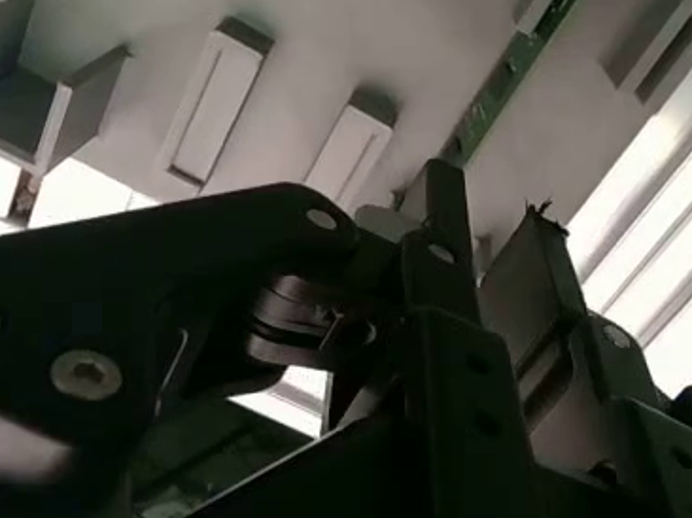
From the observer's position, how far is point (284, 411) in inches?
13.31

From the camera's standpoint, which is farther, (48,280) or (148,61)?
(148,61)

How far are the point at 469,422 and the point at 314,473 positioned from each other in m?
0.017

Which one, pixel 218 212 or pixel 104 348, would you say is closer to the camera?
pixel 104 348

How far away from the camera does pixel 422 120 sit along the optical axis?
253 millimetres

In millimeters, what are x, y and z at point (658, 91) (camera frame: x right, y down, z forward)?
(94, -51, 216)

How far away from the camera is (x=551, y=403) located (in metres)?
0.115

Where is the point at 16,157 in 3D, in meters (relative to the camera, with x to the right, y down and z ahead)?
(-0.099, -0.031, 0.239)

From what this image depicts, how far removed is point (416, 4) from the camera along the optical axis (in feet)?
0.771

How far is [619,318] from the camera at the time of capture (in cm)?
29.2

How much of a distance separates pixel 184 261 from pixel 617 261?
0.226 metres

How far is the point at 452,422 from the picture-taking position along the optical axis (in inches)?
3.07

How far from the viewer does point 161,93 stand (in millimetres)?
263

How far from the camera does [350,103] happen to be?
0.814 feet

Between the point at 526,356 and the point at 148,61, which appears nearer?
the point at 526,356

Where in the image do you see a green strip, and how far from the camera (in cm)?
[517, 63], 23.2 cm

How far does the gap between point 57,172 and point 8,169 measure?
2.0 cm
